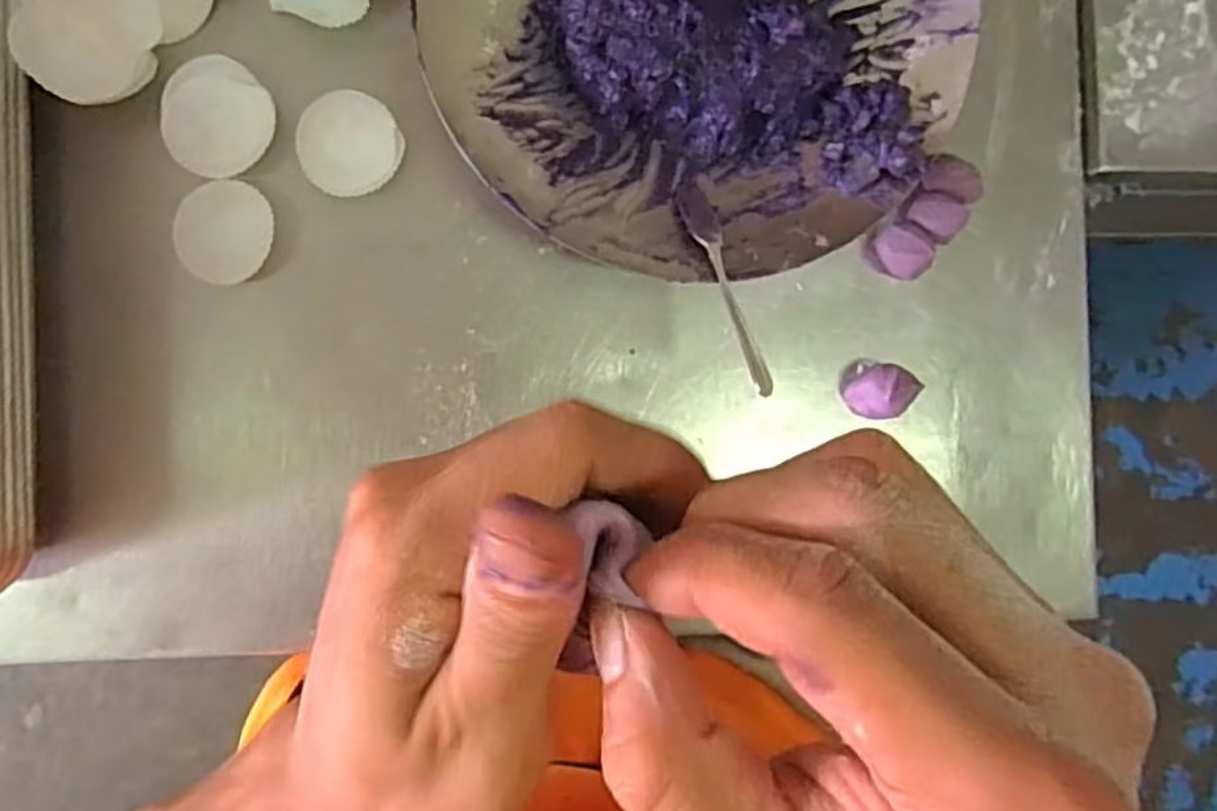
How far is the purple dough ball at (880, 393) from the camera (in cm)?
48.2
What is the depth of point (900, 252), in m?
0.478
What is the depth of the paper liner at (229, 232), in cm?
45.3
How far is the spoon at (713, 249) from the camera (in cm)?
42.9
